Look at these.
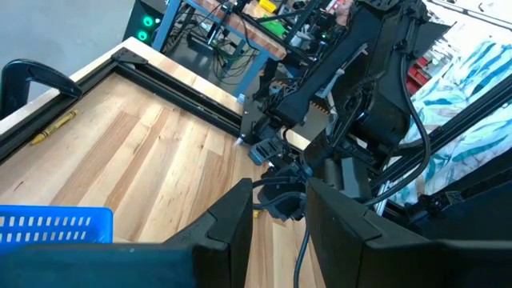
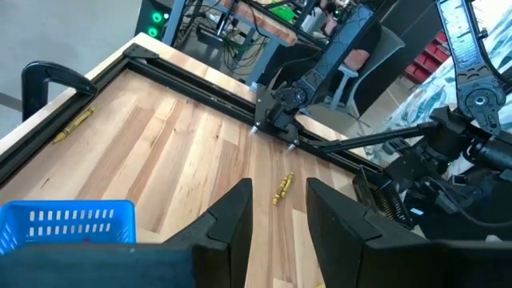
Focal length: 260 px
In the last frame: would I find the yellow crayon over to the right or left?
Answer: left
